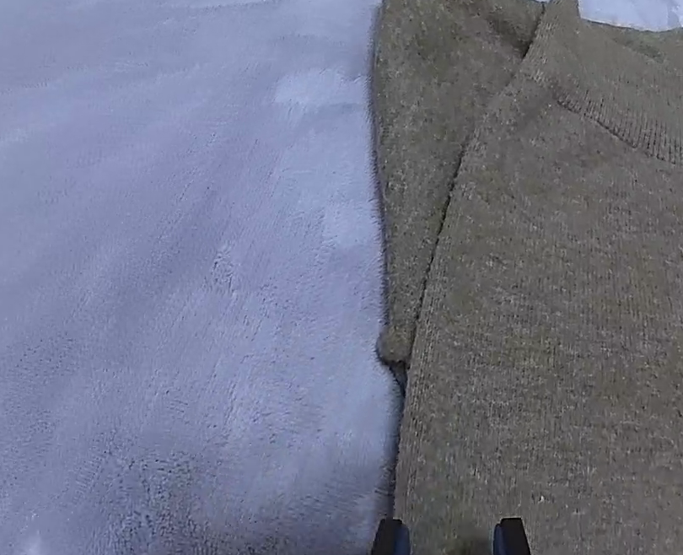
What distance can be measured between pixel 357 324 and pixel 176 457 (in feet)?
0.222

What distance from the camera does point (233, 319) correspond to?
0.156 meters

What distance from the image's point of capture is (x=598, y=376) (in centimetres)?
14.9

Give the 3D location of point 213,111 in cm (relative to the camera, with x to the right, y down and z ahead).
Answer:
(-4.9, -6.2, 18.3)

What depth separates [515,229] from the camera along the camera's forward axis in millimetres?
173

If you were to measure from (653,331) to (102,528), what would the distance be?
19.1 centimetres

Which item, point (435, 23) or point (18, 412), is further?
point (435, 23)

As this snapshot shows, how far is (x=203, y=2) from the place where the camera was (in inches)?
8.02

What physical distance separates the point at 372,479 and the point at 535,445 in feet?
0.163

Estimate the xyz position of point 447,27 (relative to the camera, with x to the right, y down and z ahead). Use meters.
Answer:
(0.039, -0.111, 0.206)

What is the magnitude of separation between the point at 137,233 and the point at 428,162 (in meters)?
0.101

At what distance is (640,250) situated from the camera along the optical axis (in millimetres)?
173

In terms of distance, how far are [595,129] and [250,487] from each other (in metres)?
0.195

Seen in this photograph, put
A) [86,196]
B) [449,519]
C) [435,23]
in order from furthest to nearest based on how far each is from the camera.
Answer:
[435,23] → [86,196] → [449,519]

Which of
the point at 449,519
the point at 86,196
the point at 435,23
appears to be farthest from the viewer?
the point at 435,23

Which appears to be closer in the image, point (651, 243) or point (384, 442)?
point (384, 442)

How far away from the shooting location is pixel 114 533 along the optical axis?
12.8 cm

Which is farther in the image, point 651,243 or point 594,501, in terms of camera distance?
point 651,243

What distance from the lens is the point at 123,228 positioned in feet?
0.533

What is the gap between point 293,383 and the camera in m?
0.150

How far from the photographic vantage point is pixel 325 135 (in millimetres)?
185

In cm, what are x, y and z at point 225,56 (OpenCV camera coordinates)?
(-4.9, -9.0, 19.3)
